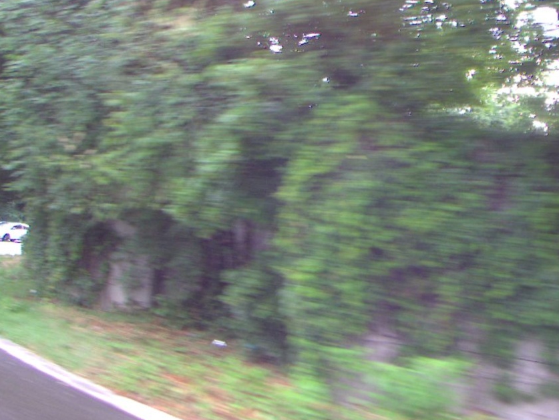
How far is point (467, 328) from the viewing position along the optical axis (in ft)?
24.6

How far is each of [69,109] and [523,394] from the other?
24.1 feet

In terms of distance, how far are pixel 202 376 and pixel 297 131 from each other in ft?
9.75

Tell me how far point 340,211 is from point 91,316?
8.28 meters

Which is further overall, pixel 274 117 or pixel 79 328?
pixel 79 328

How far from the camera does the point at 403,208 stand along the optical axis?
286 inches

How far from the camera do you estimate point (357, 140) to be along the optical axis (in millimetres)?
7173

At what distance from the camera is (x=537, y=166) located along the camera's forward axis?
7.19 metres

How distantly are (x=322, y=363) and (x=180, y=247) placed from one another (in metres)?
5.75

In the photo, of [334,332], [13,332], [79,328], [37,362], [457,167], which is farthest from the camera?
[79,328]

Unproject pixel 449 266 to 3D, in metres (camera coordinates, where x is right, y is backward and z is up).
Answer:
(1.92, -7.22, -0.60)

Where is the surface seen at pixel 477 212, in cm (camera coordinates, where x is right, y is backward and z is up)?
(224, -730, -1)

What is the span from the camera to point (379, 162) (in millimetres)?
7170

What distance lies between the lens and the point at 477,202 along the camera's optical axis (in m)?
7.28

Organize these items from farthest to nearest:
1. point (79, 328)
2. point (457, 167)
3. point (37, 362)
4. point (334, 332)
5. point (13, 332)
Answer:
point (79, 328) → point (13, 332) → point (37, 362) → point (457, 167) → point (334, 332)

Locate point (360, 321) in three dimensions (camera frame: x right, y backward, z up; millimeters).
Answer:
(869, -6979, -1145)

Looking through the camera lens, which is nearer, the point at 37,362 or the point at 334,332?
the point at 334,332

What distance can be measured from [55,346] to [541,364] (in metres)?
6.64

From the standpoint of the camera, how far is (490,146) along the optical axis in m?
7.71

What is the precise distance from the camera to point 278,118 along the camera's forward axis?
7540 mm

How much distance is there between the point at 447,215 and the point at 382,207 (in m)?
0.78

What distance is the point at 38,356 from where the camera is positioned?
9.32 metres
